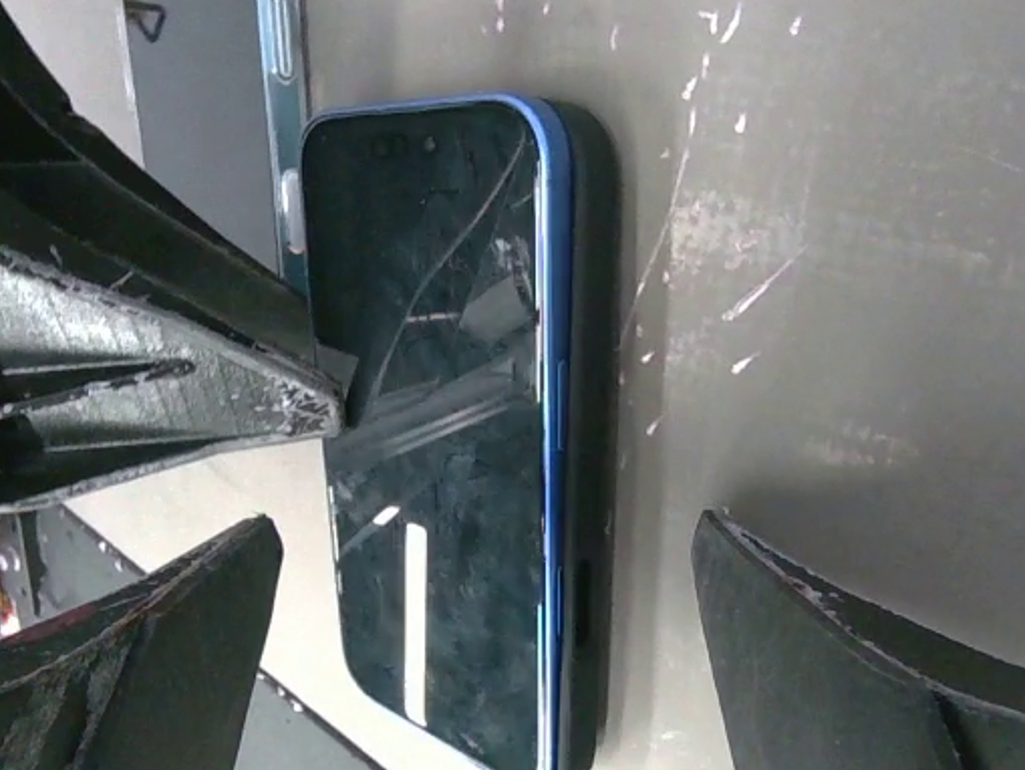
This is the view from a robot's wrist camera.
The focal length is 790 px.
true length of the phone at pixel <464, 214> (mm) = 144
